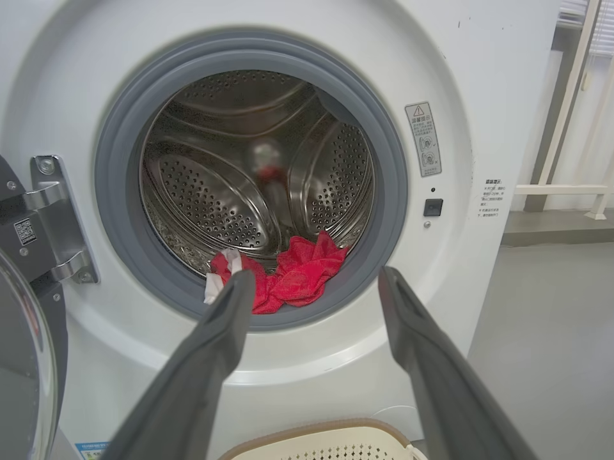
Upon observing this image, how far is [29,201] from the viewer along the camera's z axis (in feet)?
0.94

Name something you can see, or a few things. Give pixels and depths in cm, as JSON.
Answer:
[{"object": "white sticker", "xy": [25, 231], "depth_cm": 27.7}, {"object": "hinge", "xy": [54, 216], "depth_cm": 31.7}]

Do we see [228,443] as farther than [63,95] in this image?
Yes

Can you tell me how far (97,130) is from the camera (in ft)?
1.01

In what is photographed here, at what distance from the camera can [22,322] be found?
19.4 cm

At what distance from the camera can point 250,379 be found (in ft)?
1.41

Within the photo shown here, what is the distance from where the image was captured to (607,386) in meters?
0.65

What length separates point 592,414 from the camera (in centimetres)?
59.0

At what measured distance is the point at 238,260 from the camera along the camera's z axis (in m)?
0.47

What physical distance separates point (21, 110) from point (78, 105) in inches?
1.81

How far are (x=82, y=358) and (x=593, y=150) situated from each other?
2.07 metres

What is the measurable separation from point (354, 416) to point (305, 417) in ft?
0.27

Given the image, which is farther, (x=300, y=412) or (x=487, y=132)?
(x=300, y=412)

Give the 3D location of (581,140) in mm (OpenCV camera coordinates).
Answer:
(1346, -445, 1419)

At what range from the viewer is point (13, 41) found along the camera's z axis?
258mm

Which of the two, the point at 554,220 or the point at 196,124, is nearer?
the point at 196,124

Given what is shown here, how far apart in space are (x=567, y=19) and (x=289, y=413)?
174.4 cm

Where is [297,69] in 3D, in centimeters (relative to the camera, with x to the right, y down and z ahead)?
(-0.9, -15.3, 30.2)
